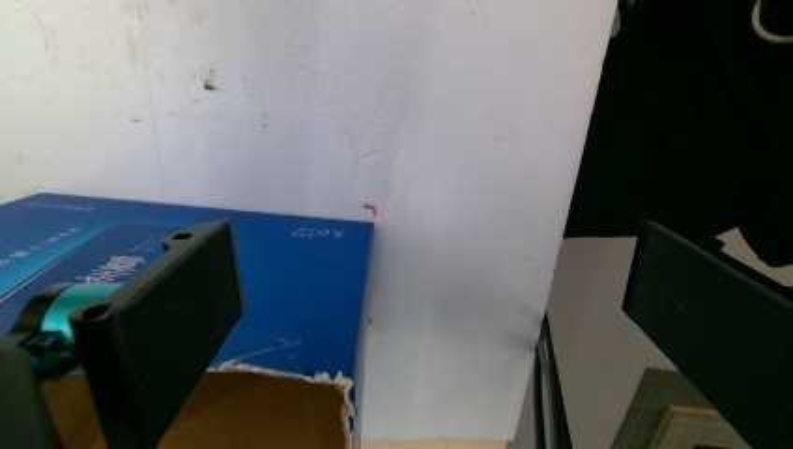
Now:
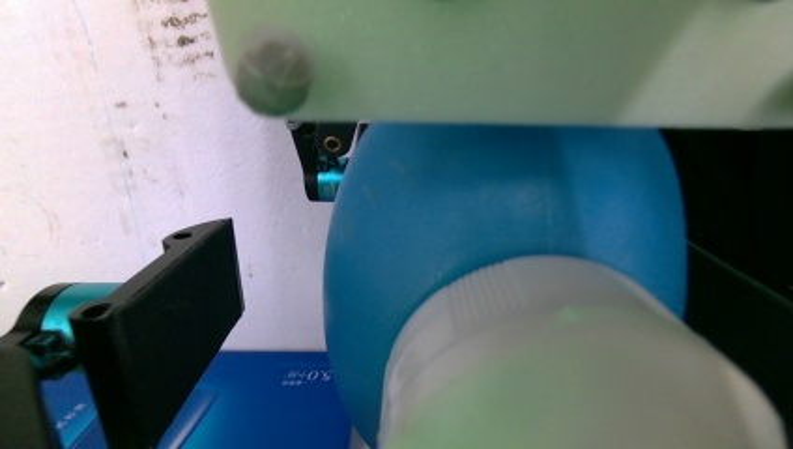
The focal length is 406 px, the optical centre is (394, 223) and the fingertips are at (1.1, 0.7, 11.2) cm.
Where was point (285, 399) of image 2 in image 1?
[295, 251]
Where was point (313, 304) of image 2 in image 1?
[331, 165]
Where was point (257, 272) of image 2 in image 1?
[272, 122]
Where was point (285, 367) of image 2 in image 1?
[294, 224]
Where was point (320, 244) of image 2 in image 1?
[344, 96]
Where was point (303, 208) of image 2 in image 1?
[331, 54]
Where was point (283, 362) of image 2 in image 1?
[292, 222]
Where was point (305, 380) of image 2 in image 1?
[316, 235]
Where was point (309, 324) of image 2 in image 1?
[323, 189]
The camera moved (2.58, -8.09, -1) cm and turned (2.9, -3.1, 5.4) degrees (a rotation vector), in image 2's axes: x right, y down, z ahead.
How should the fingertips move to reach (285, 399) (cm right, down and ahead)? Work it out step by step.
Match in image 1: (295, 251)
Lens distortion: small
With the camera's turn undone = (295, 251) rotated by (-2.9, 3.1, -5.4) degrees = (322, 279)
Shift in y = 279 − 399 = -120 px
Pixels from centre = 279 − 223 = 56 px
Depth = (focal length × move down − pixels from centre × move ahead) / shift = (406 × (-8.09) − 56 × (-1)) / (-120) = (-3284.54 − (-56)) / (-120) = -3228.54 / (-120) = 26.9 cm
Right of the camera = (x − centre x) × depth / focal length = (285 − 394) × 26.9 / 406 = -7.2 cm
Down from the camera = (y − centre y) × depth / focal length = (399 − 223) × 26.9 / 406 = 11.7 cm
Offset = (right, down, depth) − fingertips = (-7.2, 11.7, 26.9) − (1.1, 0.7, 11.2) = (-8.3, 11.0, 15.7) cm
Between the fingers? no
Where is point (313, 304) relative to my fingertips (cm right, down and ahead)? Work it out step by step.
Match in image 1: (331, 165)
Lens distortion: small
With the camera's turn undone = (331, 165) rotated by (-2.9, 3.1, -5.4) degrees = (349, 191)
Shift in y = 191 − 304 = -113 px
Pixels from centre = 191 − 223 = -32 px
Depth = (focal length × move down − pixels from centre × move ahead) / shift = (406 × (-8.09) − (-32) × (-1)) / (-113) = (-3284.54 − 32) / (-113) = -3316.54 / (-113) = 29.3 cm
Right of the camera = (x − centre x) × depth / focal length = (313 − 394) × 29.3 / 406 = -5.8 cm
Down from the camera = (y − centre y) × depth / focal length = (304 − 223) × 29.3 / 406 = 5.8 cm
Offset = (right, down, depth) − fingertips = (-5.8, 5.8, 29.3) − (1.1, 0.7, 11.2) = (-6.9, 5.1, 18.1) cm
Between the fingers? no
